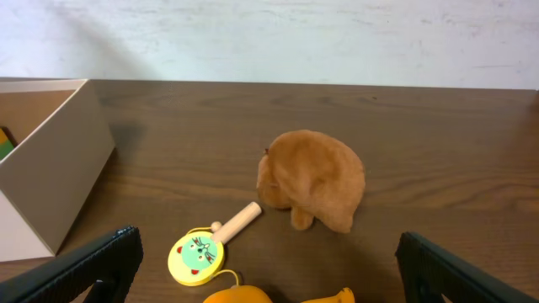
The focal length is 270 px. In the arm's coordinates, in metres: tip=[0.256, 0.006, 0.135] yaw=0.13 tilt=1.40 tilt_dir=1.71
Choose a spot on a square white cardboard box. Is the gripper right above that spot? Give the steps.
Square white cardboard box: pixel (64, 162)
Where the gripper would land: below the picture
Offset right in the picture ≈ -0.206 m
Offset up in the picture ≈ 0.155 m
Picture right, in the arm's axes = (cos(yaw), sin(yaw)) = (cos(0.13), sin(0.13)) = (0.992, 0.130)
Picture up, in the arm's axes = (-sin(yaw), cos(yaw)) = (-0.130, 0.992)
Move = offset right × picture right + offset up × picture up = -0.206 × (0.992, 0.130) + 0.155 × (-0.130, 0.992) = (-0.225, 0.127) m
Target = tip + move = (0.256, 0.006) + (-0.225, 0.127) = (0.031, 0.133) m
Distance to move = √((-0.225)² + 0.127²) = 0.258 m
Lined up (within 0.02 m)? 0.258 ≥ 0.02, so no
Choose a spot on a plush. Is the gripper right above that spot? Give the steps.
Plush: pixel (312, 173)
Where the gripper would land: below the picture
Offset right in the picture ≈ 0.036 m
Offset up in the picture ≈ 0.132 m
Picture right, in the arm's axes = (cos(yaw), sin(yaw)) = (cos(0.13), sin(0.13)) = (0.992, 0.130)
Picture up, in the arm's axes = (-sin(yaw), cos(yaw)) = (-0.130, 0.992)
Move = offset right × picture right + offset up × picture up = 0.036 × (0.992, 0.130) + 0.132 × (-0.130, 0.992) = (0.019, 0.136) m
Target = tip + move = (0.256, 0.006) + (0.019, 0.136) = (0.275, 0.142) m
Distance to move = √(0.019² + 0.136²) = 0.137 m
Lined up (within 0.02 m)? 0.137 ≥ 0.02, so no
